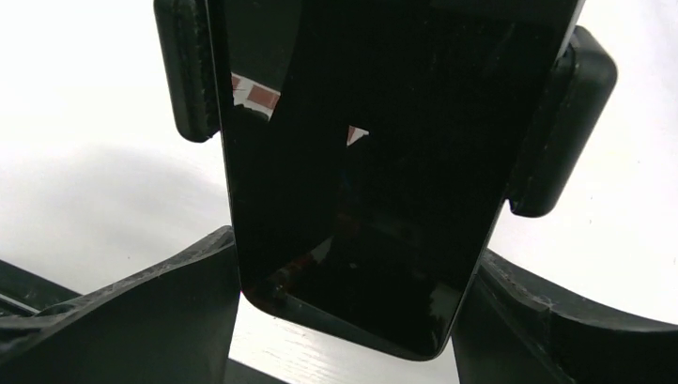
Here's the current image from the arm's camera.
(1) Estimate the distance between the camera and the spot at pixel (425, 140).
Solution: around 81 mm
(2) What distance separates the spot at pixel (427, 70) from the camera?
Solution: around 73 mm
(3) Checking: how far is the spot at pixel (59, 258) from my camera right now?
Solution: around 305 mm
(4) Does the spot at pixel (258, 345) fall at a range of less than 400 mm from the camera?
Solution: yes
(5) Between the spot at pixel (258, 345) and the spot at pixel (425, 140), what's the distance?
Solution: around 253 mm
